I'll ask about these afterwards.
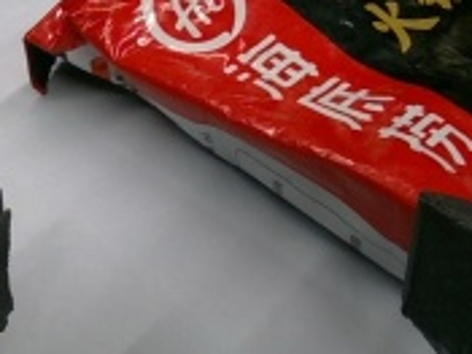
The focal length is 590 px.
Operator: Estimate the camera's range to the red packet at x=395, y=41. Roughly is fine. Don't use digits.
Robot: sixteen centimetres
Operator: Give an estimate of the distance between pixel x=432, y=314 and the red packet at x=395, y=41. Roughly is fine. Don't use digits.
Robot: nine centimetres
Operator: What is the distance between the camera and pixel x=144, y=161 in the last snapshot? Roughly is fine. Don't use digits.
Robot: sixteen centimetres
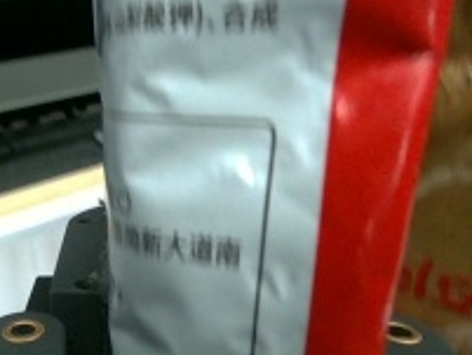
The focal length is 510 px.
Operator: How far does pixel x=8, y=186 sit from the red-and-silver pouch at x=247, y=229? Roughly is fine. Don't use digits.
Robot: one hundred seventy-five centimetres
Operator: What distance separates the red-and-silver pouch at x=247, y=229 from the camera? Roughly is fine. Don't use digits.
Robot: six centimetres
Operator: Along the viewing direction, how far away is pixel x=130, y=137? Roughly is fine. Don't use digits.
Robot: six centimetres
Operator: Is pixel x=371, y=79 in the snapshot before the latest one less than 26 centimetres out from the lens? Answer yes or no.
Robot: yes
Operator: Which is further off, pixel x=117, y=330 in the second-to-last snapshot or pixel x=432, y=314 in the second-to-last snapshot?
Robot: pixel x=117, y=330 in the second-to-last snapshot
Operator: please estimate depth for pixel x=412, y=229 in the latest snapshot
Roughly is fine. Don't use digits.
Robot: fourteen centimetres
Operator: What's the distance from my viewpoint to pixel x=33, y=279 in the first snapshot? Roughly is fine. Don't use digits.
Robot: thirteen centimetres
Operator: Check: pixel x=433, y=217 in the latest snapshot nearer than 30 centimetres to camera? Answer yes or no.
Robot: yes
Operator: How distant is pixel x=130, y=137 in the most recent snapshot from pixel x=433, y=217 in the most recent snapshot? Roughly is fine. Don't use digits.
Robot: ten centimetres
